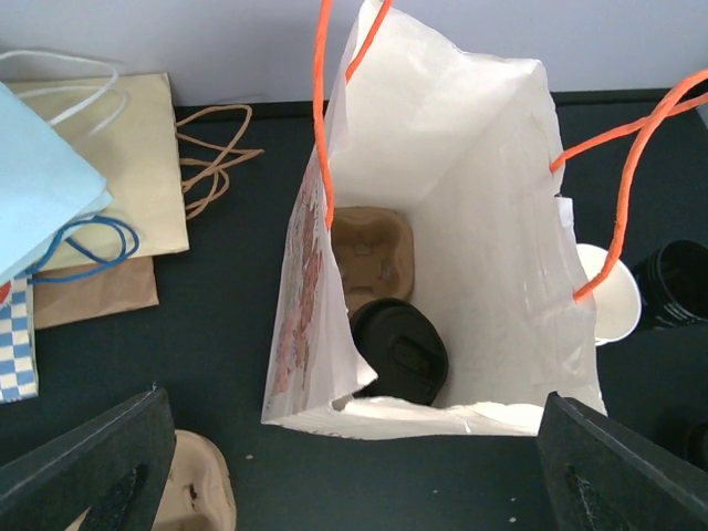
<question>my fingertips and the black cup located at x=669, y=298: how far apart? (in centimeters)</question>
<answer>About 43.3 centimeters straight-line.</answer>
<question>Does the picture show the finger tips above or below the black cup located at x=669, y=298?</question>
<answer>In the picture, the finger tips are below the black cup located at x=669, y=298.</answer>
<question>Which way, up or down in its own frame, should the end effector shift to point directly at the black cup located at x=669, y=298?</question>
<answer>The gripper should go down.</answer>
